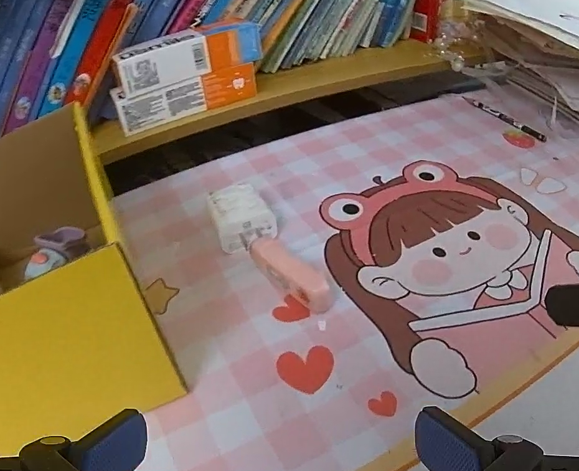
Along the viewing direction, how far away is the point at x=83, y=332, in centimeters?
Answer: 19.4 cm.
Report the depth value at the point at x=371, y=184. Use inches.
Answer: 16.1 in.
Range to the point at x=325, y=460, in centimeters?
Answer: 22.0 cm.
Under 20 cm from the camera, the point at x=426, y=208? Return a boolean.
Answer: False
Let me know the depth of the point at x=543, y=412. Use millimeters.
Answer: 225 mm.
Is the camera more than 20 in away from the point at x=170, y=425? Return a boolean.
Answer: False
